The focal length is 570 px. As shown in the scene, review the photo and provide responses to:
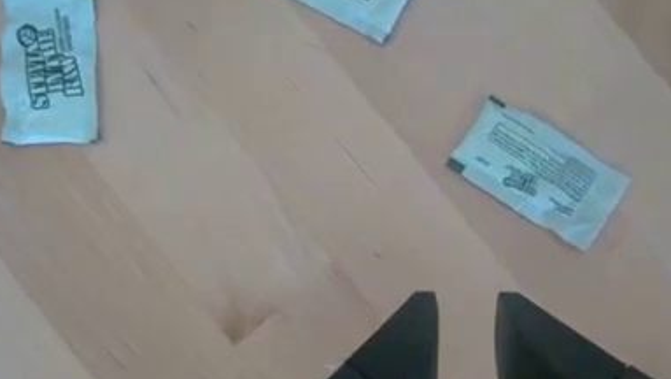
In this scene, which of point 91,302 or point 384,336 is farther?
point 91,302

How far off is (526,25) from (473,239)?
85 millimetres

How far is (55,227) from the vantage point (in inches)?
8.56

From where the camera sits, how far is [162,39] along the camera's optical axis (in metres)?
0.227

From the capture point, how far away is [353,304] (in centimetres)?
20.2

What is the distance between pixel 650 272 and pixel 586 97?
0.229 ft

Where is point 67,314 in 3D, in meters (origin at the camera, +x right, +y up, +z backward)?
(-0.094, -0.045, -0.211)

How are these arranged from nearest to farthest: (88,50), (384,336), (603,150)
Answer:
(384,336) < (603,150) < (88,50)

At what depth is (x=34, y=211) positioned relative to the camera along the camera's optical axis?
0.219 metres

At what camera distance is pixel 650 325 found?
0.622ft

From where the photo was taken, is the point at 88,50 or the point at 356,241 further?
the point at 88,50

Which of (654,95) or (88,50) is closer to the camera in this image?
(654,95)

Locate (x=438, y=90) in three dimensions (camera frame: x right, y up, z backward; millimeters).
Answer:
(39, 37, -214)

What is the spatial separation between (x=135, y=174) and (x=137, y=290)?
4.2 cm

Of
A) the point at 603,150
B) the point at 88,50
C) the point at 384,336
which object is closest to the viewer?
the point at 384,336

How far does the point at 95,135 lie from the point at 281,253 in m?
0.081

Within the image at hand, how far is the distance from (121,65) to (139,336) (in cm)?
10.0

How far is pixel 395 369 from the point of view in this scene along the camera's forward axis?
2.88 inches

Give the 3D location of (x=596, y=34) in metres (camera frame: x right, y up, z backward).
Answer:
(0.100, 0.060, -0.212)

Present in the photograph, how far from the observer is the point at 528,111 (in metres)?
0.209

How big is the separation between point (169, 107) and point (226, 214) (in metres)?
0.046

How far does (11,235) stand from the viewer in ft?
0.716

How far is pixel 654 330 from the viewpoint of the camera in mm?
189
